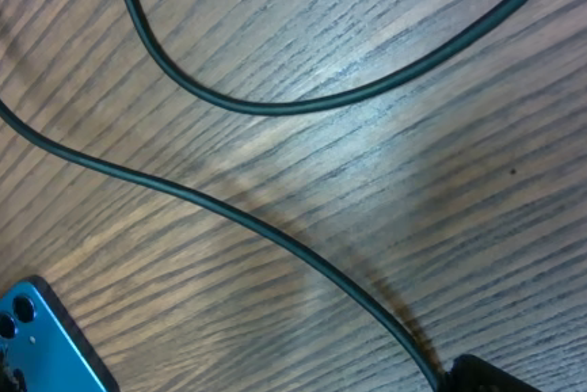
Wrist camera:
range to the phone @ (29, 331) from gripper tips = 15.7 cm
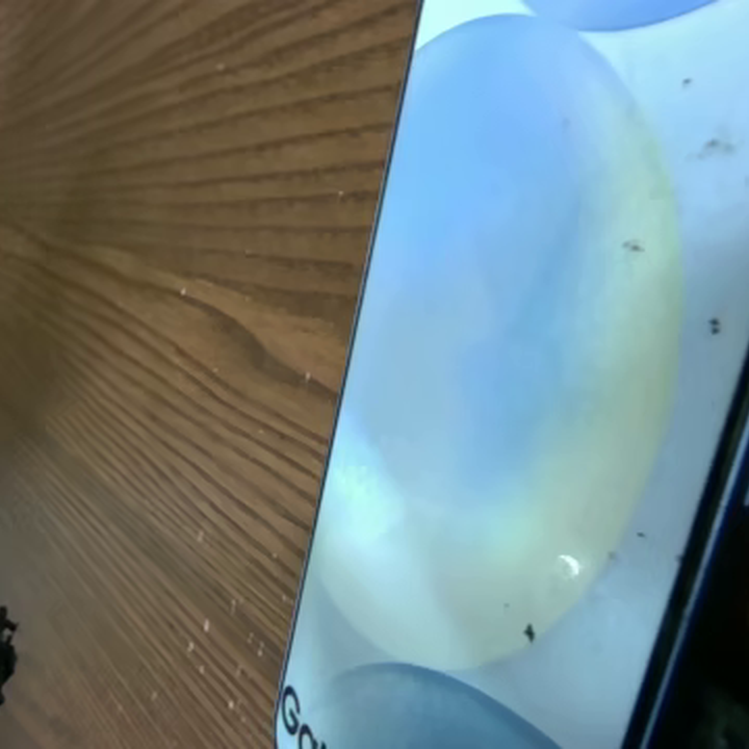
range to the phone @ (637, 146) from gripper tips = 7.7 cm
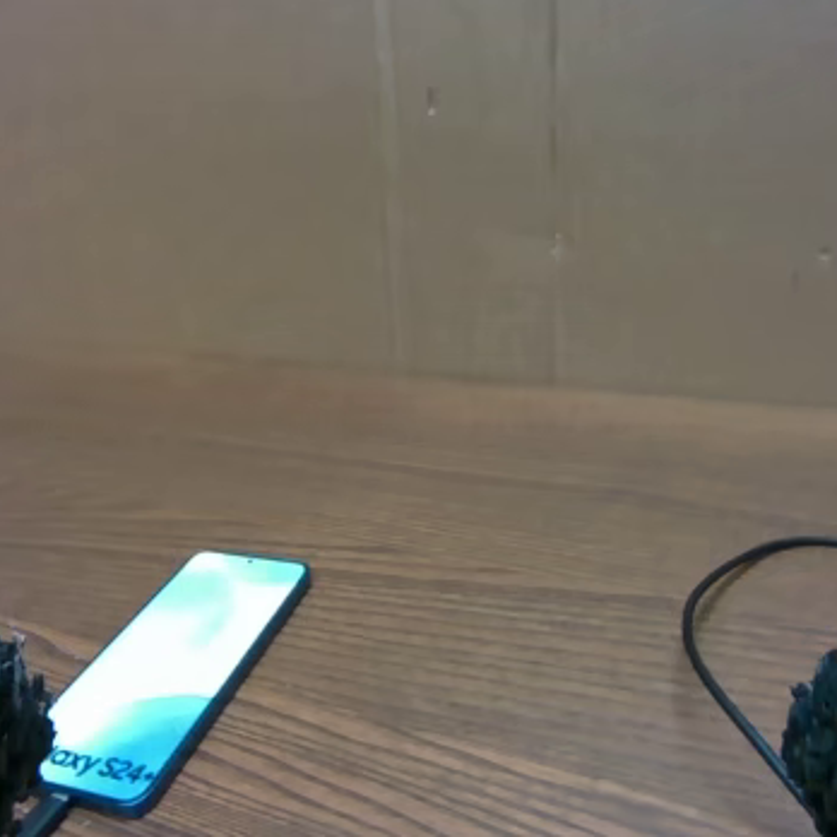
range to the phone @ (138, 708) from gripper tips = 29.9 cm
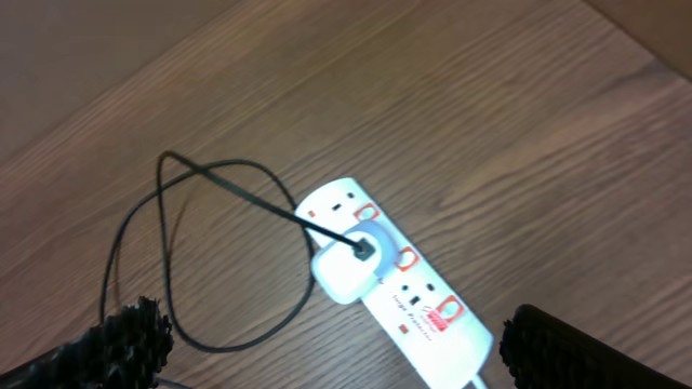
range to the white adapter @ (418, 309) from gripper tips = 21.4 cm
